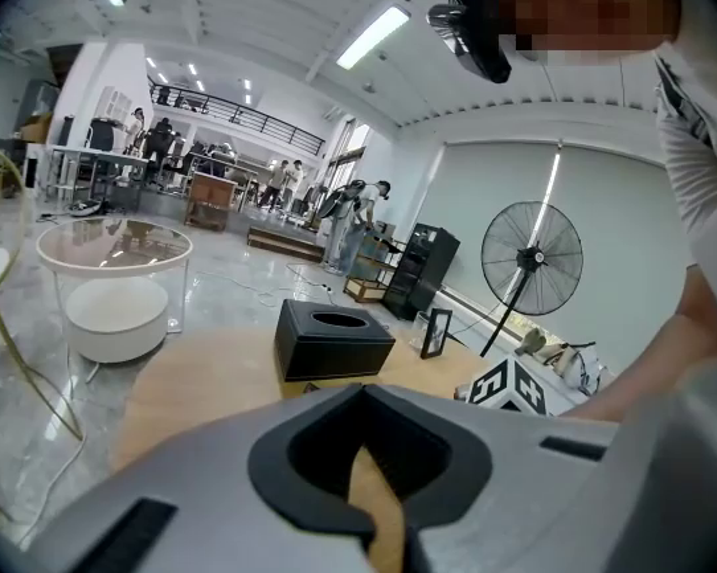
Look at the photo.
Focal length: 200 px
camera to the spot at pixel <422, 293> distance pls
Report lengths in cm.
Approx. 218.8 centimetres
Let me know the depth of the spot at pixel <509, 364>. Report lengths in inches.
Approx. 6.3 inches
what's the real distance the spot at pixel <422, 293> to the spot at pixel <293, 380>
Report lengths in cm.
Approx. 205.7 centimetres
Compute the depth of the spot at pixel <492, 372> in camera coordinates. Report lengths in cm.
Approx. 17.9 centimetres
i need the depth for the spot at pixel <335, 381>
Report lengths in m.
Approx. 0.349 metres
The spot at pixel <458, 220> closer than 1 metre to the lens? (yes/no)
No
